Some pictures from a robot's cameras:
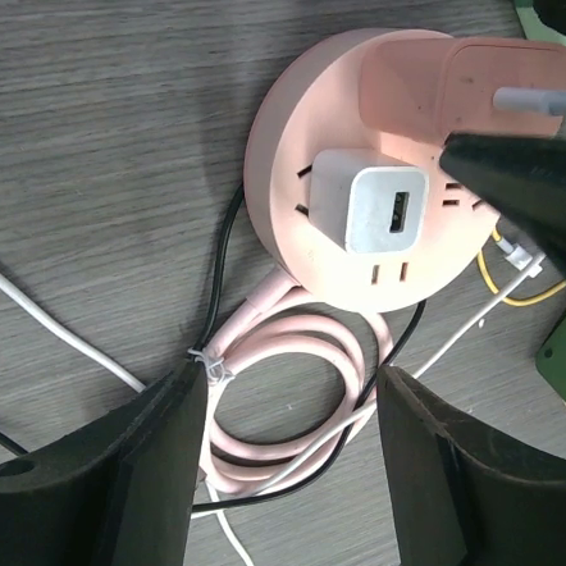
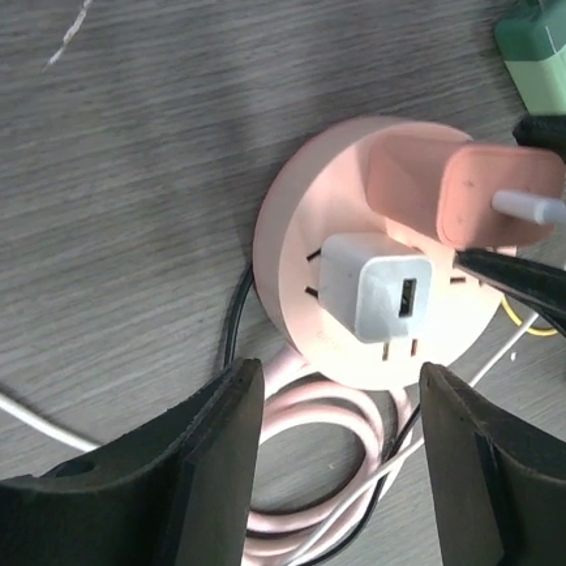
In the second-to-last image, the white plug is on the right.
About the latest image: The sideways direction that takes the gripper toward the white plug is right.
